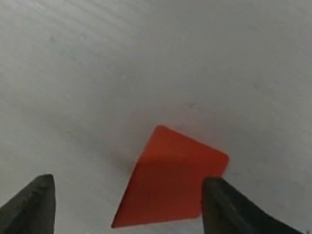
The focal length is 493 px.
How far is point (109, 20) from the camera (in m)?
0.164
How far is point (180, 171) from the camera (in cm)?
16.2
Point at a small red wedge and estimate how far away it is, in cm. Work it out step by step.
Pixel: (165, 181)
Opposite edges: (155, 223), (192, 139)
Apparent span = √((192 - 155)² + (223 - 139)²) = 92 px
True span ≈ 3.2 cm
Depth = focal length · true span / apparent span = 493 · 3.2 / 92 = 17.1 cm
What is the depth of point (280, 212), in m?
0.171
